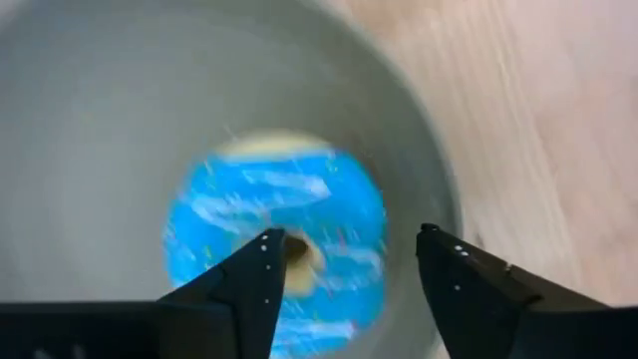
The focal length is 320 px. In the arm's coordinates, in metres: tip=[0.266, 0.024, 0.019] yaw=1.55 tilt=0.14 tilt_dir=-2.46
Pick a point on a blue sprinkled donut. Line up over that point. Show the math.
Blue sprinkled donut: at (279, 190)
Going straight down, the gripper lands at: (351, 235)
Error right in the image ≈ -0.023 m
Error up in the image ≈ 0.017 m
Image right, in the arm's axes = (cos(yaw), sin(yaw)) = (cos(1.55), sin(1.55)) = (0.021, 1.000)
Image up, in the arm's axes = (-sin(yaw), cos(yaw)) = (-1.000, 0.021)
Move = error right · image right + error up · image up = -0.023 · (0.021, 1.000) + 0.017 · (-1.000, 0.021) = (-0.017, -0.023) m
New position = tip + move = (0.266, 0.024) + (-0.017, -0.023) = (0.249, 0.001) m
Distance to move = √((-0.017)² + (-0.023)²) = 0.029 m
Already lined up (within 0.02 m)? 0.029 ≥ 0.02, so no
